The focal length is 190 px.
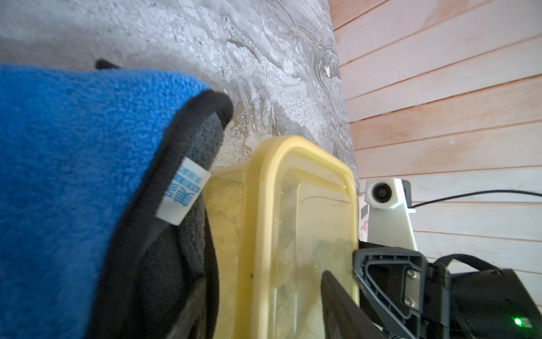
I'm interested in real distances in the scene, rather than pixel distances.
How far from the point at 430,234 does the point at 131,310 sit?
611 millimetres

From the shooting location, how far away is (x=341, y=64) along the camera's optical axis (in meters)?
0.413

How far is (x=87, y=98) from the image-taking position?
62mm

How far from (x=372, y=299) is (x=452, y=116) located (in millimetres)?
391

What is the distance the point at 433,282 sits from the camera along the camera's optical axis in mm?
162

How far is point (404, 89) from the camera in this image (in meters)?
0.376

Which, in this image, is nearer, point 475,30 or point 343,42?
point 475,30

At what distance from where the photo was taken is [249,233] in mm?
82

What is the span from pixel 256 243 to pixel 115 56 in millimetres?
112

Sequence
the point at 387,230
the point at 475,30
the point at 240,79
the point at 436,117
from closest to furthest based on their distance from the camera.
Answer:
the point at 240,79 < the point at 387,230 < the point at 475,30 < the point at 436,117

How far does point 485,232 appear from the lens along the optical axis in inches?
15.89

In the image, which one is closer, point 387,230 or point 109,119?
point 109,119

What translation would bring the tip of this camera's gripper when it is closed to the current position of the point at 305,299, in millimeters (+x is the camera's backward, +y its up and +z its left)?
(-15, -18, -23)

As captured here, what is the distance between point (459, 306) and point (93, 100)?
28.0 cm

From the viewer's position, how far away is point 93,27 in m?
0.091

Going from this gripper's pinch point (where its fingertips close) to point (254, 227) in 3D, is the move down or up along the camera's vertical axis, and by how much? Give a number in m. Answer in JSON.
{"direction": "up", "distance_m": 0.029}

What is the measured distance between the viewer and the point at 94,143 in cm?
6.0

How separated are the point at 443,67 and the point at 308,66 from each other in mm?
268

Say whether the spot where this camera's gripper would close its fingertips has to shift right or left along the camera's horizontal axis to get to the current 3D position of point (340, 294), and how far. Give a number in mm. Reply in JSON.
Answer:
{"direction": "right", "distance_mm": 30}

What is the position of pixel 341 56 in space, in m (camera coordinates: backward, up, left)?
(-0.408, 0.235, -0.162)

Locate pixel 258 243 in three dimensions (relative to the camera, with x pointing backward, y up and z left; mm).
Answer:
(-79, -27, 3)

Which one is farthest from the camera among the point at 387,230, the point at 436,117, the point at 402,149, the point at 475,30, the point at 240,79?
the point at 402,149

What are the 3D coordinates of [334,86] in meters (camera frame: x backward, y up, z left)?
(-0.337, 0.144, -0.121)

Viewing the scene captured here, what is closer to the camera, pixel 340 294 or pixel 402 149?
pixel 340 294

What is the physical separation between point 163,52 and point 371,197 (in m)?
0.235

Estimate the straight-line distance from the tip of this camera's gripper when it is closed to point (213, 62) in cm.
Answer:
14.2

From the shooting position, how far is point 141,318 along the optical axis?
6.7cm
